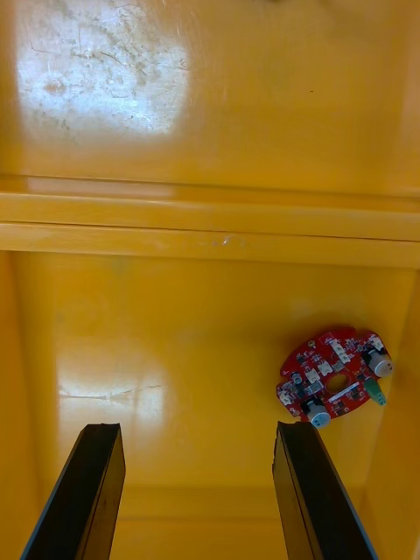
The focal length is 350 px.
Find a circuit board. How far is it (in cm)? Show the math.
Pixel: (318, 366)
Endpoints: (280, 401), (384, 347)
Size in the image = sqrt((384 - 280)^2 + (401 - 347)^2) = 117 px
Actual size ≈ 8.9 cm
Distance from the camera = focal length * actual size / size in the image = 350 * 8.9 / 117 = 26.6 cm
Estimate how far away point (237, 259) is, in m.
0.184
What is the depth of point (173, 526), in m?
0.324
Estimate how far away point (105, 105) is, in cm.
22.0
